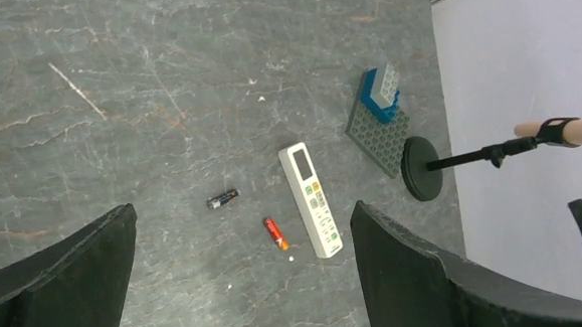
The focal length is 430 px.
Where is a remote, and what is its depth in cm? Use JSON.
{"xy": [295, 159], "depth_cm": 54.8}
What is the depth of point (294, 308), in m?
0.520
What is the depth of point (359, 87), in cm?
69.8
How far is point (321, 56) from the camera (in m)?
0.650
